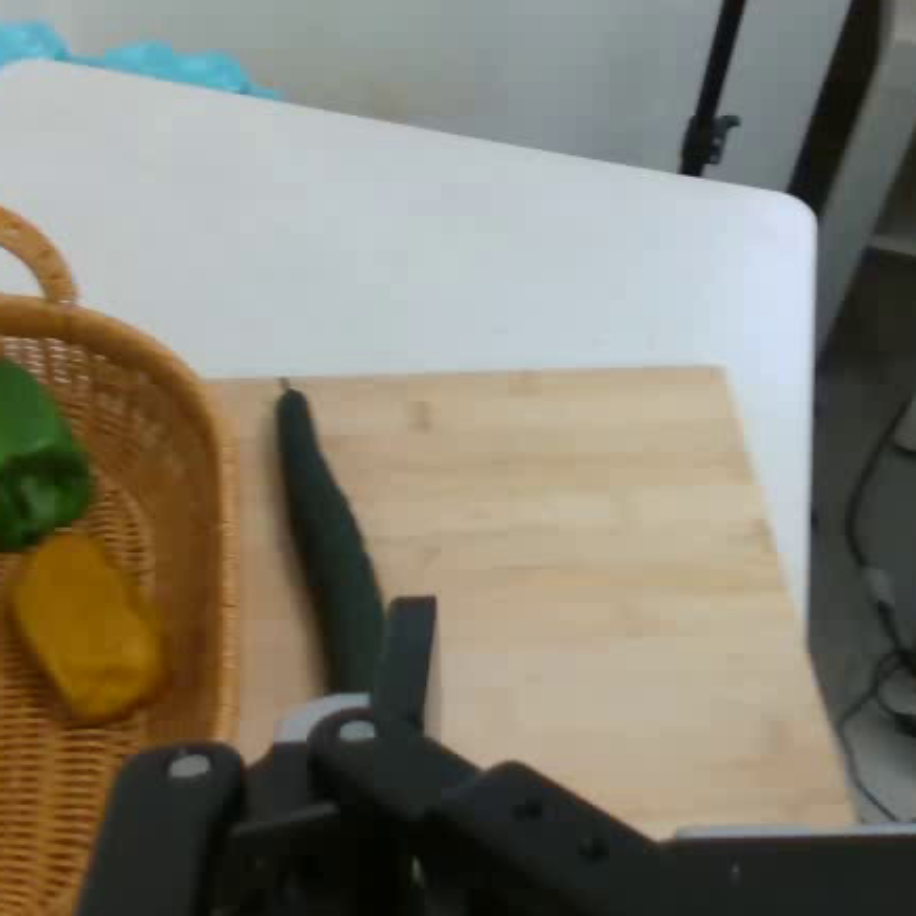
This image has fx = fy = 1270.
Assuming grippers parked at each side edge of the image and the closer one picks things up, will the right gripper pick up the green pepper at (11, 463)?
Answer: No
Would the green pepper at (11, 463) be in the half of this photo touching the neighbouring image if the neighbour went on the right?
Answer: No
